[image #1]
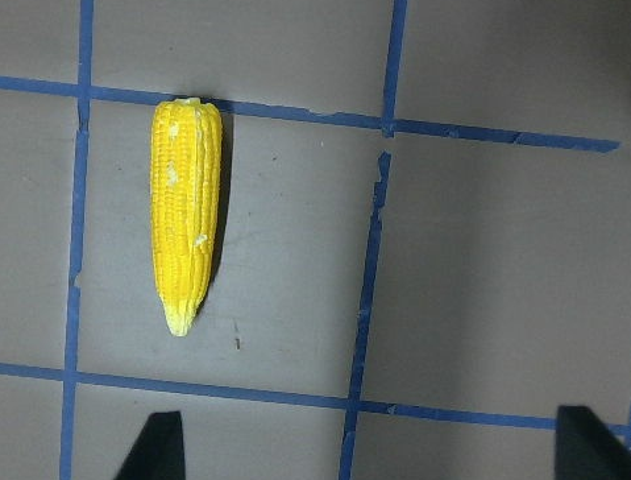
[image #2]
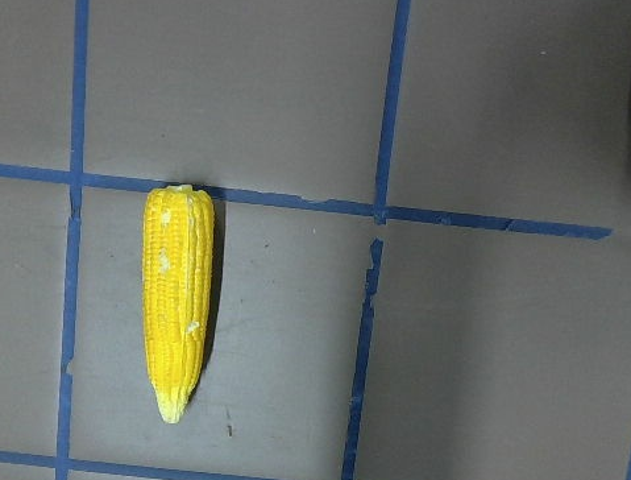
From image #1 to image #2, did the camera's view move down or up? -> Up.
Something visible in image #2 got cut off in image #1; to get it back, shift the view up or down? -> Up.
